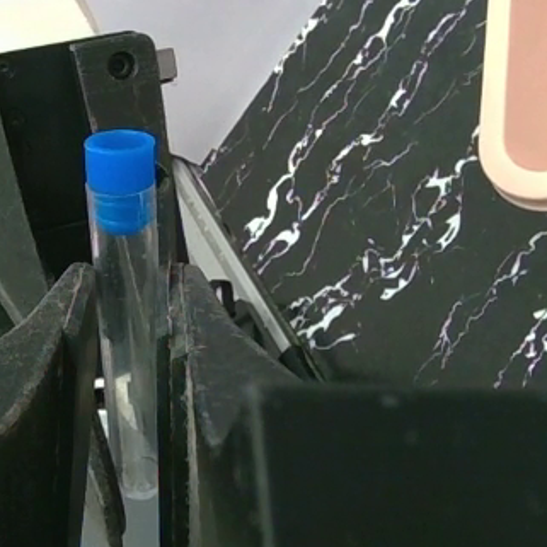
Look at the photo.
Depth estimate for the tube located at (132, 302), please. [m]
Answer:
0.144 m
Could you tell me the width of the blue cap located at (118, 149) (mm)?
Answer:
12 mm
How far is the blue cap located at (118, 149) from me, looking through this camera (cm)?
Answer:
13.6 cm
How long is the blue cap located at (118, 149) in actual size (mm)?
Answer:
20 mm
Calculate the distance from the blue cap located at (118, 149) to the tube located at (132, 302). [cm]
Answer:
3.1 cm
